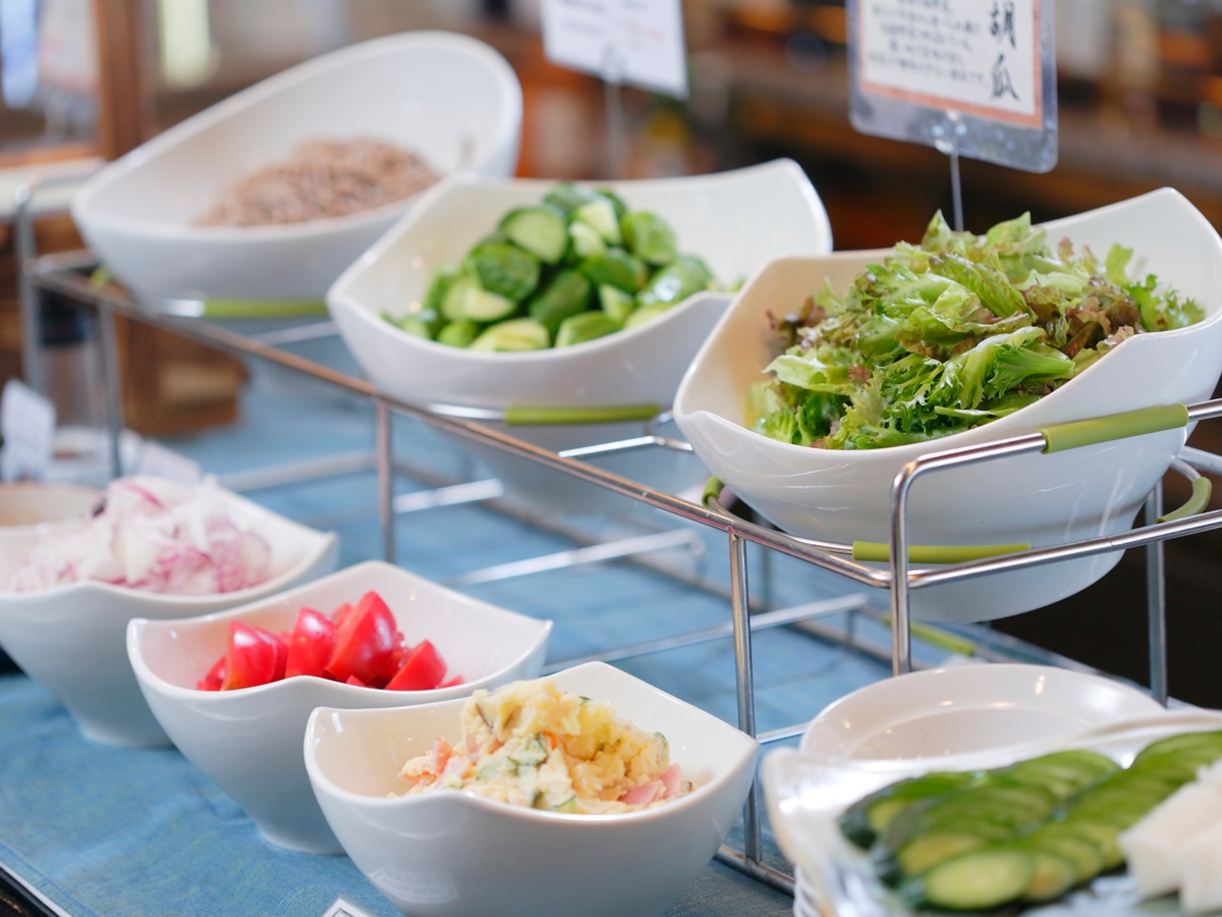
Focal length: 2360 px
1. How far does the potato salad seen at <549, 754> sit from the white ceramic bowl seen at <590, 366>? Round it.
29 cm
2. What's the z-distance of the potato salad seen at <549, 754> from the camera? Round it.
85 cm
3. Which is the closer of the two, the frilly red-tipped lettuce seen at <953, 337> or the white ceramic bowl seen at <590, 366>?
the frilly red-tipped lettuce
4. The bowl of tomato wedge seen at <311, 667> is it farther from camera than the point at <883, 736>?
yes
5. Estimate the camera's range to the point at <186, 725>. Round it.
96 cm
6. Tell me the distance from the camera to the point at <315, 493>. Round it.
153 cm
